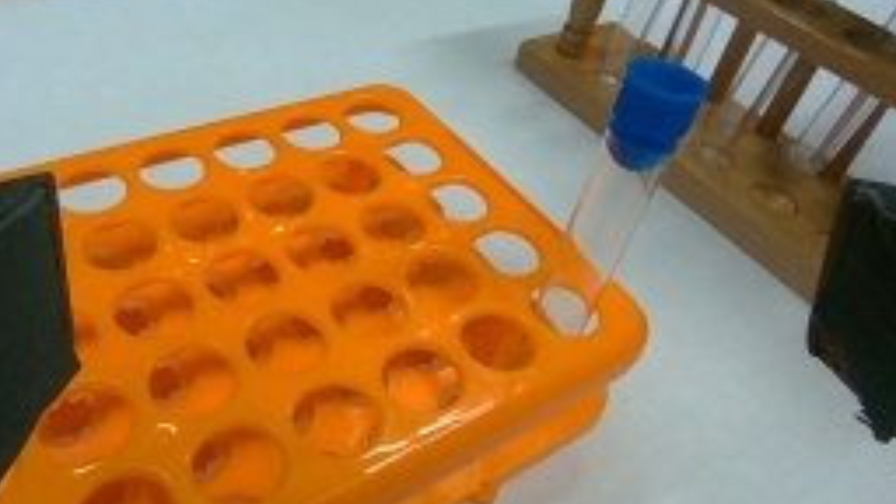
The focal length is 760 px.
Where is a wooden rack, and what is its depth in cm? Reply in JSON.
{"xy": [768, 201], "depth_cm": 29.8}
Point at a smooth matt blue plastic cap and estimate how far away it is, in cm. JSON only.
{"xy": [663, 92], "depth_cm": 14.6}
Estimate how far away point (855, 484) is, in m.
0.220
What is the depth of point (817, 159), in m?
0.311
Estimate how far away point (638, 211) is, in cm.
16.7
